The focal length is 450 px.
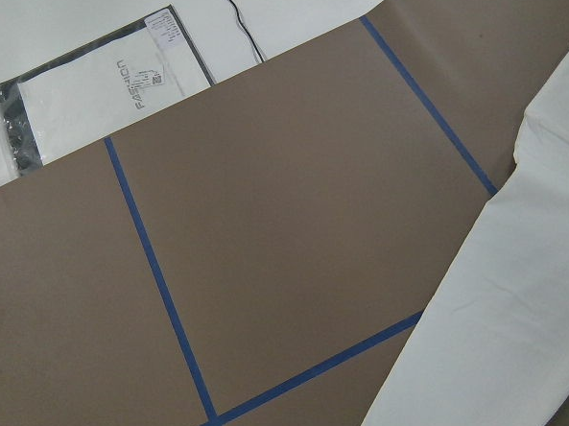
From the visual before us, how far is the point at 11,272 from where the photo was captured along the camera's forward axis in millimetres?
557

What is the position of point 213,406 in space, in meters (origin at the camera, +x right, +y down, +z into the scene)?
(-0.076, 0.208, 0.477)

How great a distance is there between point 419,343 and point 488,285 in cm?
10.1

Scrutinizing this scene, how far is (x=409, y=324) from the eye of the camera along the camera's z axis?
486 mm

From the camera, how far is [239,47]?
782 mm

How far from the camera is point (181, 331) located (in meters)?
0.509

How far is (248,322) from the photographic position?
0.505 m

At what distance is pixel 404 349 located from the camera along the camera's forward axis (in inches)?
18.78

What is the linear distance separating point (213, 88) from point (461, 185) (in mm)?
353

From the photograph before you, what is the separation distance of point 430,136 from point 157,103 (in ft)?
1.470

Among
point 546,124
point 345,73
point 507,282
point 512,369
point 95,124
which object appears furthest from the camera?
point 95,124

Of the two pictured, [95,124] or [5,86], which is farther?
[5,86]

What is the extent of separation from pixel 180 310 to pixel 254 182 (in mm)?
180

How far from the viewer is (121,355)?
1.660ft

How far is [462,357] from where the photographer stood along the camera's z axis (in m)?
0.467

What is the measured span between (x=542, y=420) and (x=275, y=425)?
265 millimetres

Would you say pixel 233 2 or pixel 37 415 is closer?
pixel 37 415

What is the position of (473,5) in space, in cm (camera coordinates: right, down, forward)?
(26.6, -29.2, 63.1)

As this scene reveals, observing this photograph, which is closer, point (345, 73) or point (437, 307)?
point (437, 307)

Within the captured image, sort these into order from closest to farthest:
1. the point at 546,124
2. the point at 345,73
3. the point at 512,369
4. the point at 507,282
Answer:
the point at 512,369, the point at 507,282, the point at 546,124, the point at 345,73

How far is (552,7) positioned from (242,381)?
0.639 m

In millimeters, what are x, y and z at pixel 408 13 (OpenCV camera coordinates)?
(175, -282, 636)

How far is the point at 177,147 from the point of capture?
59.8 cm
